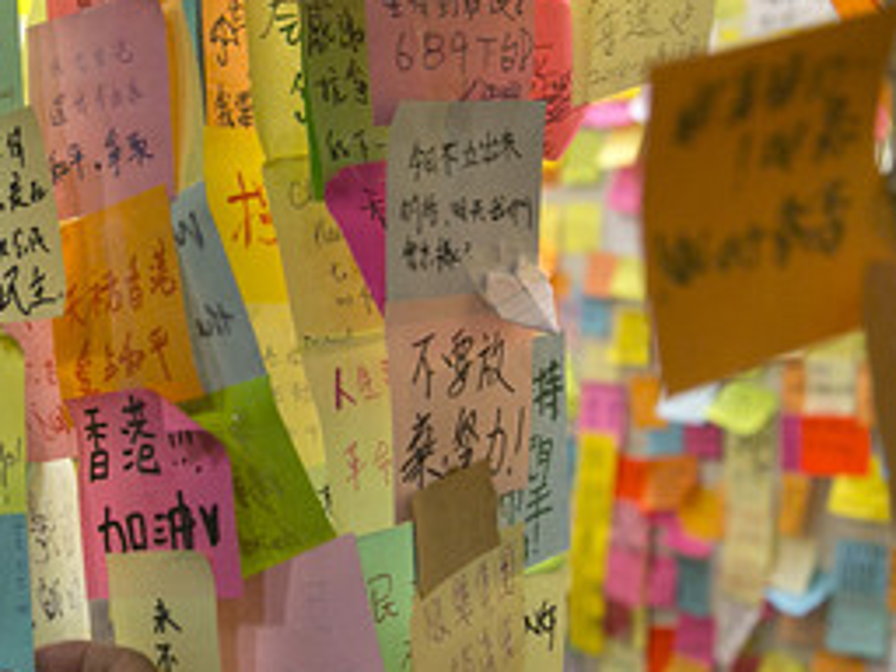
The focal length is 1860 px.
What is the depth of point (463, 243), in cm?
62.5
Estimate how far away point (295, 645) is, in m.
0.615
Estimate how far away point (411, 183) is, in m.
0.607
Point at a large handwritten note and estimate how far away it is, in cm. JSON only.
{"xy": [764, 197], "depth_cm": 49.5}
